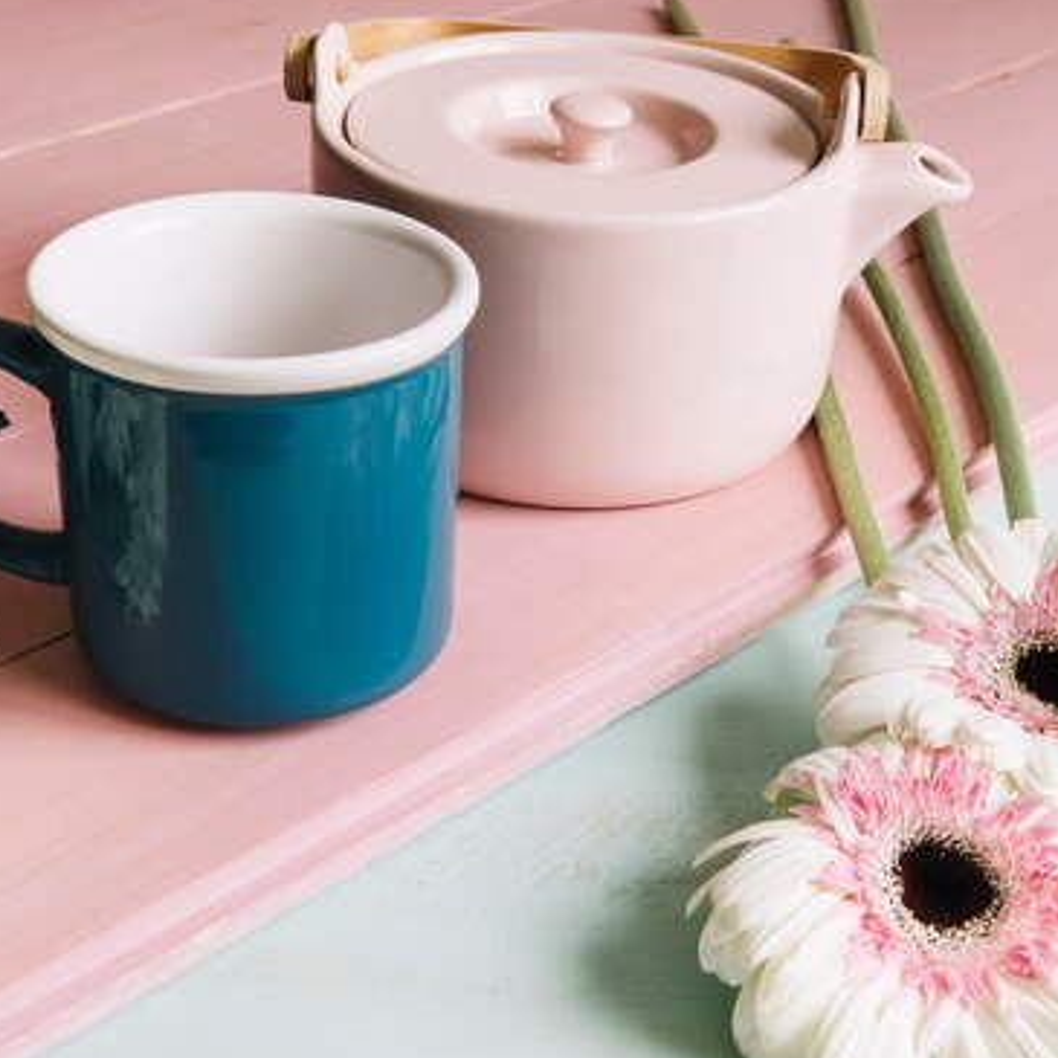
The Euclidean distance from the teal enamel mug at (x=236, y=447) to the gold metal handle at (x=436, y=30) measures 0.20 m.
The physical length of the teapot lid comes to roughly 0.12 m.
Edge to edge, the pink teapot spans 0.15 m.
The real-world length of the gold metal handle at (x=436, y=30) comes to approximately 0.16 m.
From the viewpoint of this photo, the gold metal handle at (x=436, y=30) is 0.83 m away.
